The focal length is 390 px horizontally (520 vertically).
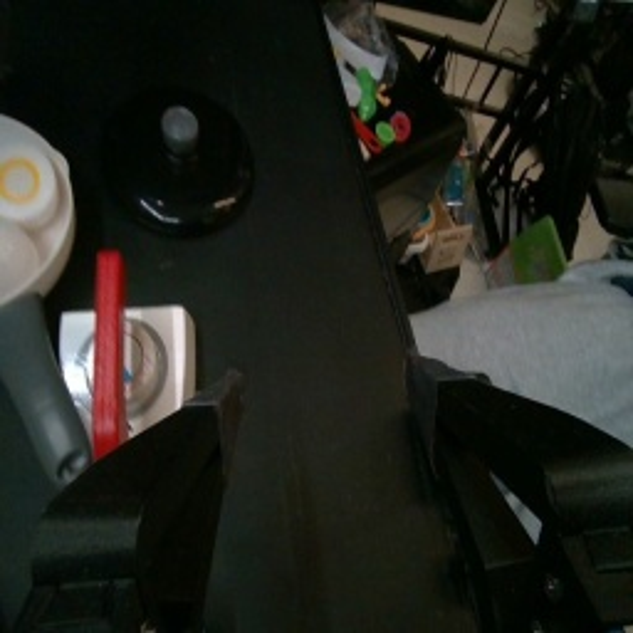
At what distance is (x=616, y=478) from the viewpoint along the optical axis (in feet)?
0.240

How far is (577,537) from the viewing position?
72 mm

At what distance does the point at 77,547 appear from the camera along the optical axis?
0.224 feet

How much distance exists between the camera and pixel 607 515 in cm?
7.2

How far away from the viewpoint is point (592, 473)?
0.073m

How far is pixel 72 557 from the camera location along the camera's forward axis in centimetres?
6.8

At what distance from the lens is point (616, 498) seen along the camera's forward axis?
0.072m

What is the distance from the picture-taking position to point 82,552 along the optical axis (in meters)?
0.068

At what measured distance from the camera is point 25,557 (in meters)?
0.190
